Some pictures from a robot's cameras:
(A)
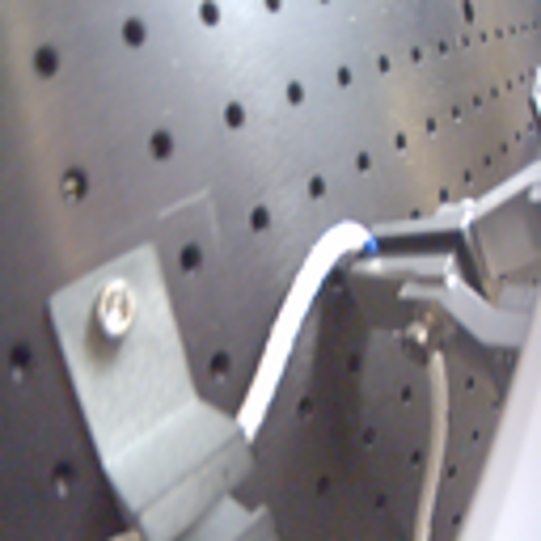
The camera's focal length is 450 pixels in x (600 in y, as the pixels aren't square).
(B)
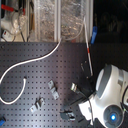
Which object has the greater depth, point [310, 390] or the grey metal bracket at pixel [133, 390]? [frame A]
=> point [310, 390]
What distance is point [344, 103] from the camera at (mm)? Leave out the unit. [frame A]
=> 155
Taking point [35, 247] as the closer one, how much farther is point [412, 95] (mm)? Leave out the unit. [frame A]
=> 84
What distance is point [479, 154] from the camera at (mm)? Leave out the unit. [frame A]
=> 215
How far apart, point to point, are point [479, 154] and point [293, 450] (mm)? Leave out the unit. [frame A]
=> 156
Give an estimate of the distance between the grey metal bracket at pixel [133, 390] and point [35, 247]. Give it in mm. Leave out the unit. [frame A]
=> 36
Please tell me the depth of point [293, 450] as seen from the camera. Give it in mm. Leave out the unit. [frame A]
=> 142
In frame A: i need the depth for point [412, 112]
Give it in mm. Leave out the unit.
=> 179
